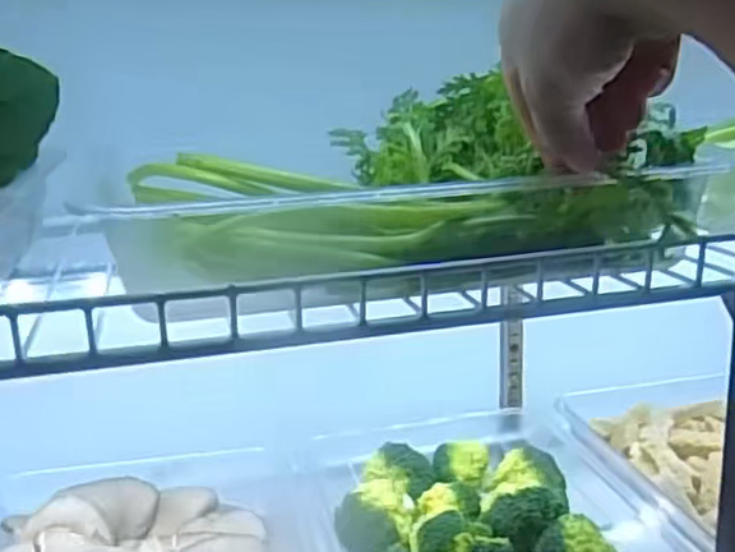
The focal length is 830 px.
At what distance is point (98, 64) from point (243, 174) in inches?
18.55

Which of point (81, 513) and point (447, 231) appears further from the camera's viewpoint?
point (81, 513)

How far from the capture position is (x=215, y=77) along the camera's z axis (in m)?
0.854

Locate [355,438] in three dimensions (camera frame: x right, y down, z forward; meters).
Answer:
(-0.012, 0.159, 0.810)

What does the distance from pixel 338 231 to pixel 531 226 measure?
0.090 metres

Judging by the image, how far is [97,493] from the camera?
548 millimetres

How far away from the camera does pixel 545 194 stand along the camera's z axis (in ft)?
1.244

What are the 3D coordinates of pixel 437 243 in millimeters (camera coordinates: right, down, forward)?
(32, -15, 379)

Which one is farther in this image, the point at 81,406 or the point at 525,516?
the point at 81,406

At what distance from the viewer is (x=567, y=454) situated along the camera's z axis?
25.67 inches

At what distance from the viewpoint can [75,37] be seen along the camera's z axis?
0.819m

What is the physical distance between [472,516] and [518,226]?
0.254 m

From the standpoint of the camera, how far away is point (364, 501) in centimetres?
55.7

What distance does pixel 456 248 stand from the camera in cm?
38.1

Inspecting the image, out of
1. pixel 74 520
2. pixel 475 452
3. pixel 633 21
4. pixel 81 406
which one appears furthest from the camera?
pixel 81 406

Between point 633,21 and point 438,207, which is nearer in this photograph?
point 633,21

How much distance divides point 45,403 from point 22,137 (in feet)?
1.546

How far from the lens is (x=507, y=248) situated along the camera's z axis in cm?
38.6

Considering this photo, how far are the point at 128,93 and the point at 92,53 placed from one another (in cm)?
5.0

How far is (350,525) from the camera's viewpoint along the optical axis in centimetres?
55.9

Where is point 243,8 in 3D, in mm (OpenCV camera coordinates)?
(-125, -270, 841)

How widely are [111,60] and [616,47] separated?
2.092 ft

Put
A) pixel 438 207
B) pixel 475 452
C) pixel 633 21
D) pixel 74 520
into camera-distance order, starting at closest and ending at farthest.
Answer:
pixel 633 21 → pixel 438 207 → pixel 74 520 → pixel 475 452
